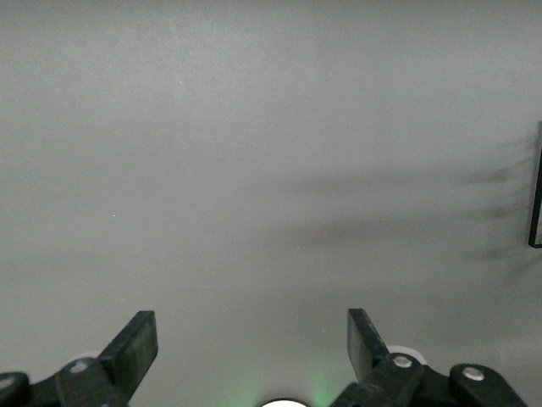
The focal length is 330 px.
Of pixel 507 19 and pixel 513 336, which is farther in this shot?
pixel 513 336

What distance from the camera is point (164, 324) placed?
2.062 feet

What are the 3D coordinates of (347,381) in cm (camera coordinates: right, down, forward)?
(15.3, 35.8, 67.2)

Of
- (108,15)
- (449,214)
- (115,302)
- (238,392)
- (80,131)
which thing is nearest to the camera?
(108,15)

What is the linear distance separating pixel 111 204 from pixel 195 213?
0.469 feet

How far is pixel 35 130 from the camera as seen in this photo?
519 millimetres

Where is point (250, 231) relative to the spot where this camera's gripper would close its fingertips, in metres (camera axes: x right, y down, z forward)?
(-0.030, -0.019, 0.411)

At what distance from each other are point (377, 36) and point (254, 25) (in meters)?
0.183

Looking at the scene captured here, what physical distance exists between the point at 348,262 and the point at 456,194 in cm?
21.9

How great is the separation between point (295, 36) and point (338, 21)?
6.6cm

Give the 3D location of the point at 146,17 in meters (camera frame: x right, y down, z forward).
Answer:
(-0.186, -0.276, 0.474)

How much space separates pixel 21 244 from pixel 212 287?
1.133ft

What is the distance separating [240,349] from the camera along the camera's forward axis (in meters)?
0.648

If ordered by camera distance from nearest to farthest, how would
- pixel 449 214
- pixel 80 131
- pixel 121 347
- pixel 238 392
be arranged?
pixel 121 347 < pixel 80 131 < pixel 449 214 < pixel 238 392

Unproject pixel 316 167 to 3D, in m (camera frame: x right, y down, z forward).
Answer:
(0.070, -0.065, 0.542)

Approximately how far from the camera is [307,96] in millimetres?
509

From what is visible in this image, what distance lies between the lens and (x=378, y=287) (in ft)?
2.003

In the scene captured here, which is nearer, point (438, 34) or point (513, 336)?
point (438, 34)

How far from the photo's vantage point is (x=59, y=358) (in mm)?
648

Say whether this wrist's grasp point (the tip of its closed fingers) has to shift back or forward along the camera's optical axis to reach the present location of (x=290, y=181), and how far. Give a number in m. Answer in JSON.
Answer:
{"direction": "forward", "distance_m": 0.384}

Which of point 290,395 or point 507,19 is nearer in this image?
point 507,19

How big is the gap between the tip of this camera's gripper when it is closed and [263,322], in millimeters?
492

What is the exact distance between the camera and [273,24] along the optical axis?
47.9cm

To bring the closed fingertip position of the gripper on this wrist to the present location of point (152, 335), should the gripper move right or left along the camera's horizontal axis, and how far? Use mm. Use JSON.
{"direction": "left", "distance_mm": 45}

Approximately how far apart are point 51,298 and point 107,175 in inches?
10.70

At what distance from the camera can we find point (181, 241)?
578 millimetres

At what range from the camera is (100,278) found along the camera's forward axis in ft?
1.960
